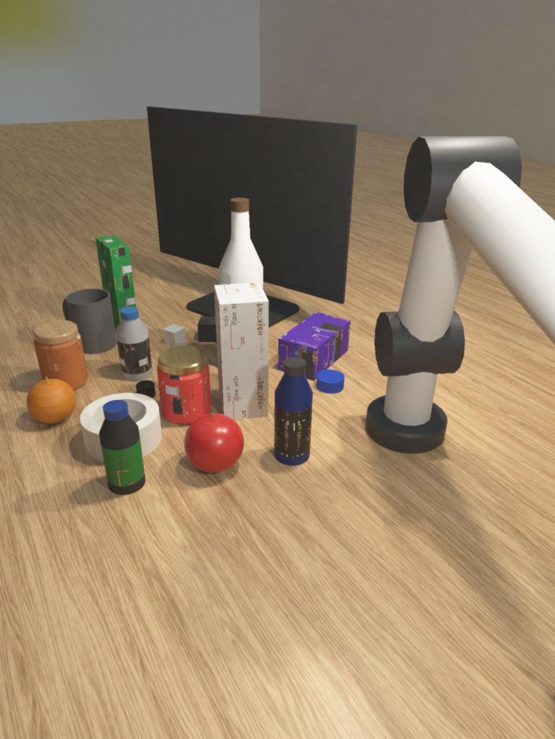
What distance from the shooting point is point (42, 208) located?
209.8 centimetres

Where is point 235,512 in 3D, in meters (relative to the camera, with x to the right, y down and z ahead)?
(-0.054, 0.182, 0.714)

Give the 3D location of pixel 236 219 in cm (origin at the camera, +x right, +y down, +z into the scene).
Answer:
(-6.7, -24.5, 91.9)

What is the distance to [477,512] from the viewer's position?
0.719m

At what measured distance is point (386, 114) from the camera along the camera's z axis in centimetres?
413.1

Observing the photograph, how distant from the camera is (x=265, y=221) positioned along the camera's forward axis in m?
1.141

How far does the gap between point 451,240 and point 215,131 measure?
66.6cm

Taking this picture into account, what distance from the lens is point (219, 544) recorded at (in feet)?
2.188

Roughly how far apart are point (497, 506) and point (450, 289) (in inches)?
11.31

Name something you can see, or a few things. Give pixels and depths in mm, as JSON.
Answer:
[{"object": "cap", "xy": [146, 388], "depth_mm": 936}, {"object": "box", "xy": [242, 349], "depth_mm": 838}]

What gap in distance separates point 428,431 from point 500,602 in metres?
0.265

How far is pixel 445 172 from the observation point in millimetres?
593

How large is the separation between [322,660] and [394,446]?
0.350m

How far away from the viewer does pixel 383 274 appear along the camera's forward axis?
150.0 cm

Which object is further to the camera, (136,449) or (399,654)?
(136,449)

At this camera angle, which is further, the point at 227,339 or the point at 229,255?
the point at 229,255

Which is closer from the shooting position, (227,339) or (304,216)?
(227,339)

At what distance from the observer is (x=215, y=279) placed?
1452mm
